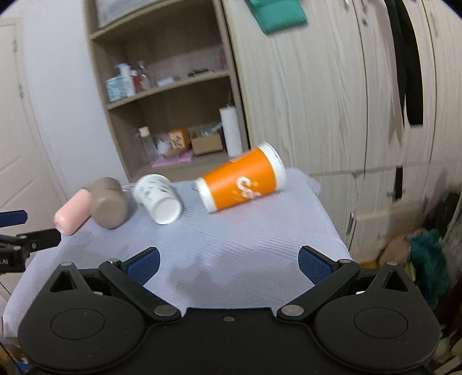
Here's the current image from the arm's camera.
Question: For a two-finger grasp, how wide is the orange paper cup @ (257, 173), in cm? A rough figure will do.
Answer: 7 centimeters

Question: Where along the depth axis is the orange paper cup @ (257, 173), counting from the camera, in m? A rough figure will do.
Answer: 0.33 meters

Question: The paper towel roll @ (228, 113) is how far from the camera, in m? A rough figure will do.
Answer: 0.70 meters

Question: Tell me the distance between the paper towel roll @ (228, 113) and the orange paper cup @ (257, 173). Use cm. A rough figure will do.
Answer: 45 centimeters

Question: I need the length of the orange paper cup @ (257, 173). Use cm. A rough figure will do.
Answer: 14 centimeters

